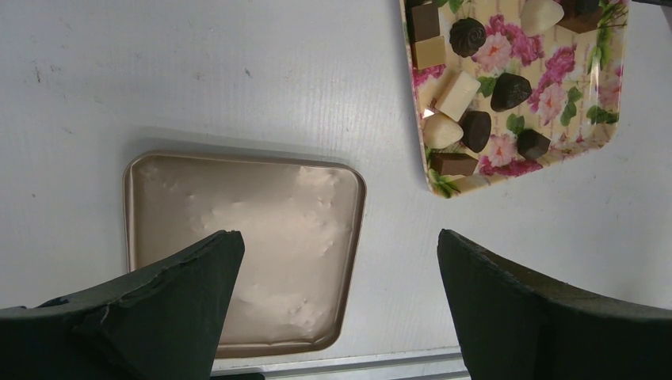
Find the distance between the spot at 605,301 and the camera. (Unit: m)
Roughly 0.075m.
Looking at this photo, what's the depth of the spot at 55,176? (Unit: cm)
Roughly 24.1cm.
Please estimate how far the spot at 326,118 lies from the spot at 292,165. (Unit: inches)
Roughly 1.9in.
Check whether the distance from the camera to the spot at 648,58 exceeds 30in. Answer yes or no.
No.
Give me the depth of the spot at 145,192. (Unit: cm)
Roughly 25.6cm.
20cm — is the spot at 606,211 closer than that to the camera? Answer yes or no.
No.
